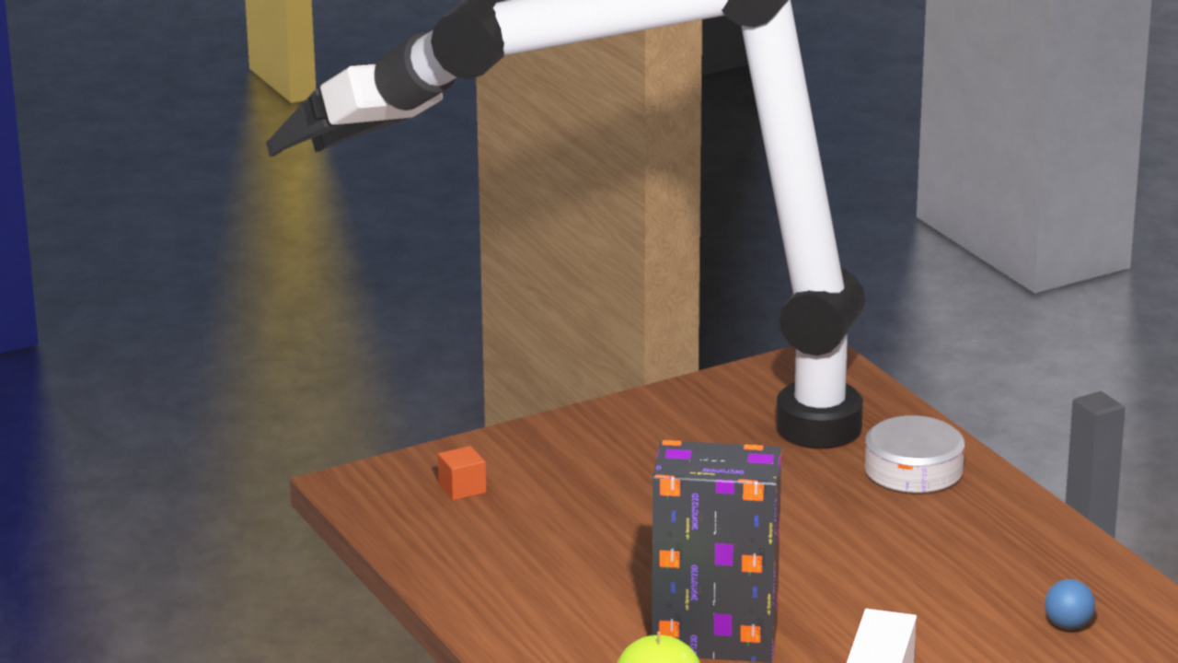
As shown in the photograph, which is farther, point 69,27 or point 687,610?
point 69,27

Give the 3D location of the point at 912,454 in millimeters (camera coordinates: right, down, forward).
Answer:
(276, 105, 2640)

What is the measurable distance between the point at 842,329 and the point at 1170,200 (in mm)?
2556

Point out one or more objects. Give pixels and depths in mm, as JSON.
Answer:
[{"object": "box", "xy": [717, 548], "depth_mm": 2374}, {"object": "block", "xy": [462, 472], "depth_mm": 2637}]

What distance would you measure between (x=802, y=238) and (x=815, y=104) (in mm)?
2851

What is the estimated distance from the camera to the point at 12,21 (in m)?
5.865

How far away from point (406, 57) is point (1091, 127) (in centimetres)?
226.2

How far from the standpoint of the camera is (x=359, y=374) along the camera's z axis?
4566mm

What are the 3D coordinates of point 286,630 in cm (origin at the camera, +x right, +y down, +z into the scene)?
(-38.5, 38.0, 393.9)

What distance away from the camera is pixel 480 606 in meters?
2.493

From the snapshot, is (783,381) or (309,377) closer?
(783,381)

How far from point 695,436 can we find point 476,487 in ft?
0.712

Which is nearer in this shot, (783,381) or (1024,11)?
(783,381)

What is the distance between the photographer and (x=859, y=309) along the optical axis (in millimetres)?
2699

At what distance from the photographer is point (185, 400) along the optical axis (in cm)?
449.7

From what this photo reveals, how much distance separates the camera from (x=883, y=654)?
7.666 ft

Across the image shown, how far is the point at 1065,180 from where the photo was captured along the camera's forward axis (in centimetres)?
472.2

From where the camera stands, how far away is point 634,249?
147.25 inches
